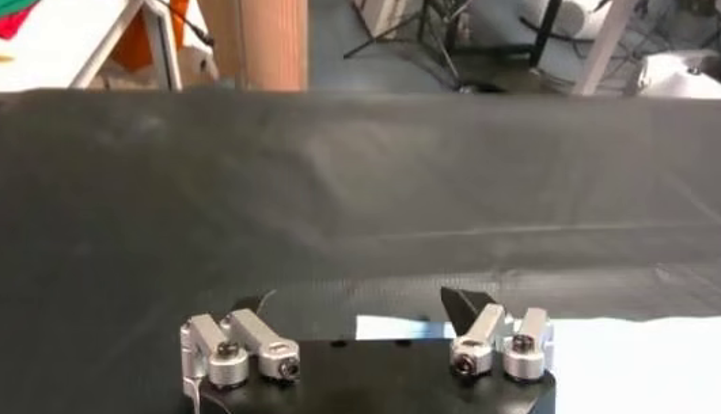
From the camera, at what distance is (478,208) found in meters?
0.295

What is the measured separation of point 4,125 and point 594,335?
40.8cm

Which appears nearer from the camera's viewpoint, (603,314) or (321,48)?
(603,314)

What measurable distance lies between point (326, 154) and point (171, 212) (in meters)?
0.113

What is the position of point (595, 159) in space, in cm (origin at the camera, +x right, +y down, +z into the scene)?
(18.0, -3.7, 34.7)

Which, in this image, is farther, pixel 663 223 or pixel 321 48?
pixel 321 48

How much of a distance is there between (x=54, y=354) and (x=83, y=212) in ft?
0.306

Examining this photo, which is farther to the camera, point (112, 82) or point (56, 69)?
point (112, 82)

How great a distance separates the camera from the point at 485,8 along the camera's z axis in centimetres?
291.4

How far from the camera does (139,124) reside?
32.6 centimetres

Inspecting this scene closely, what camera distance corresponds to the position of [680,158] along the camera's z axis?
359 mm

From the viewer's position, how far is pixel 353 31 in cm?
245.2

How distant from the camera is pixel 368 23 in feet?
8.069

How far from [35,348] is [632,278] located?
0.316 metres

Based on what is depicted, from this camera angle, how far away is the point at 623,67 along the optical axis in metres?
2.289

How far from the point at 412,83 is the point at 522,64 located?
62.2 centimetres

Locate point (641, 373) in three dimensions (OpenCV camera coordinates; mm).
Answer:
(135, 80, 221)

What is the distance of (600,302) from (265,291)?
0.184 m

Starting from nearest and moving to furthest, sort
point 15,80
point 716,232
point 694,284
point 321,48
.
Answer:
point 694,284 → point 716,232 → point 15,80 → point 321,48

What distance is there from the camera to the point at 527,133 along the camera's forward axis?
36.3 centimetres

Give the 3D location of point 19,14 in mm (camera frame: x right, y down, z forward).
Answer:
(-334, -189, 415)

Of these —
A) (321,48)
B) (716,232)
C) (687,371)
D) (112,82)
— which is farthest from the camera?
(321,48)

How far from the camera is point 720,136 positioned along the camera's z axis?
387mm
